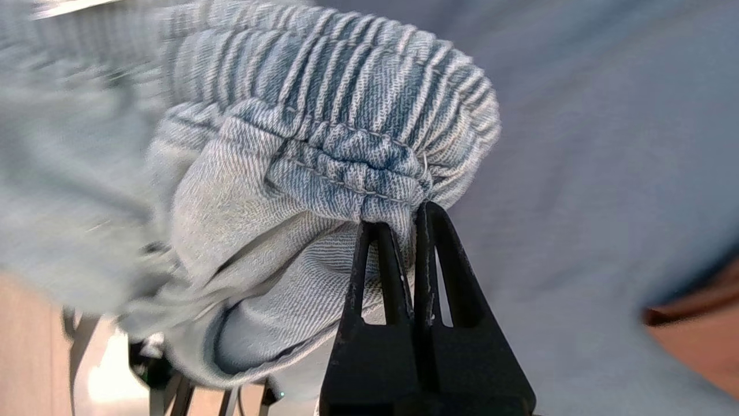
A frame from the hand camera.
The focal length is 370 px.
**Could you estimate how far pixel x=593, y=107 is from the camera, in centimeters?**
approximately 22 cm

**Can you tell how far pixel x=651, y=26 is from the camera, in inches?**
approximately 8 in

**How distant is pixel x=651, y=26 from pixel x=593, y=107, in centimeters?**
approximately 5 cm

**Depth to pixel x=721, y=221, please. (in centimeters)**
approximately 25 cm

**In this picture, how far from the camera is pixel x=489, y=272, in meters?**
approximately 0.25 m

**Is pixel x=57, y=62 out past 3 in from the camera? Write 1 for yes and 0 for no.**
1

